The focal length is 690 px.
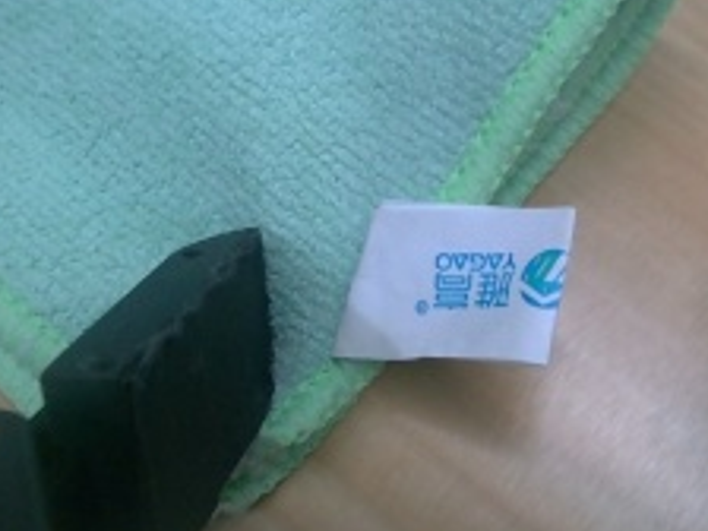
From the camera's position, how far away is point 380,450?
0.10m

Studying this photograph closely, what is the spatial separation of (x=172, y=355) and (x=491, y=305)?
35mm

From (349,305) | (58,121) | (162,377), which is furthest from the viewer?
(58,121)

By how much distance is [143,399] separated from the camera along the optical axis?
0.215 ft

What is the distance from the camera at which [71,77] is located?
0.11 m

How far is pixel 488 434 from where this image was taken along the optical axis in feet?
0.33

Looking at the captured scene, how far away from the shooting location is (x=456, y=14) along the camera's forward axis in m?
0.09

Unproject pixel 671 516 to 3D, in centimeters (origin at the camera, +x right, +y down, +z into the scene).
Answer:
(4.4, 3.5, 9.0)

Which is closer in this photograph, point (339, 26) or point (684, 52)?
point (339, 26)

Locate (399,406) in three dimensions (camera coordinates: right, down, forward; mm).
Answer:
(7, 21, 104)

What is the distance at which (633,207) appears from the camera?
0.11 m

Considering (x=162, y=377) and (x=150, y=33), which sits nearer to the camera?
(x=162, y=377)

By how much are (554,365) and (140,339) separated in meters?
0.06

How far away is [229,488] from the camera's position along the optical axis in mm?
99

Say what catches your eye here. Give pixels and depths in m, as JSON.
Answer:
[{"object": "label", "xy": [456, 282], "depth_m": 0.083}]

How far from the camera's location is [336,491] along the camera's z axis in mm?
101

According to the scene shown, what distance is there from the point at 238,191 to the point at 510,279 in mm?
41

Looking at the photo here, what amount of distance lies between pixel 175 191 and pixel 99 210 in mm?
12
